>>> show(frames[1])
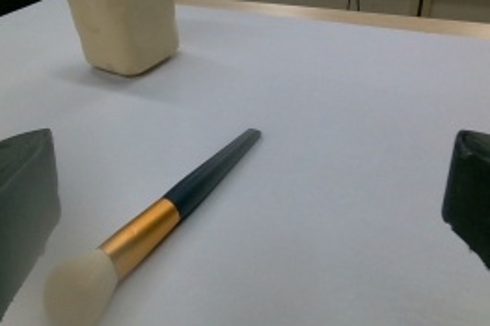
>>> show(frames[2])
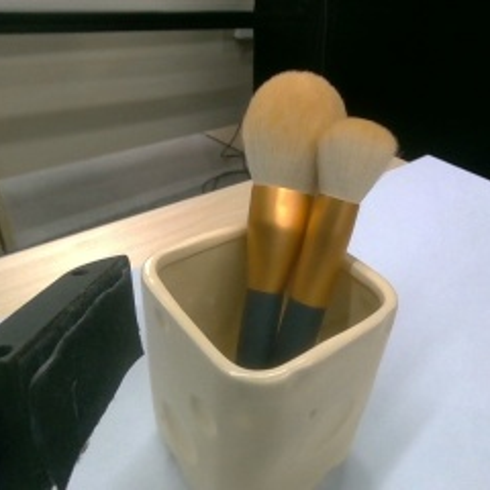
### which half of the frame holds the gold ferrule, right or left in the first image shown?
left

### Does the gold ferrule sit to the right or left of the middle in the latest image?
right

